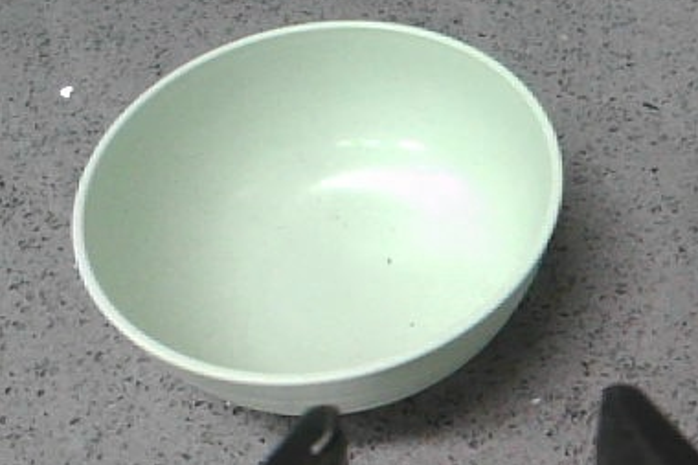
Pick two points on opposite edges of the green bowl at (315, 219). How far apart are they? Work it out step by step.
Actual size ≈ 13.0 cm
Edge pixels: (74, 217), (555, 217)
Apparent size = 555 - 74 = 481 px
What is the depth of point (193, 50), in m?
0.382
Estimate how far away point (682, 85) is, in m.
0.353
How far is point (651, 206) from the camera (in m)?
0.315
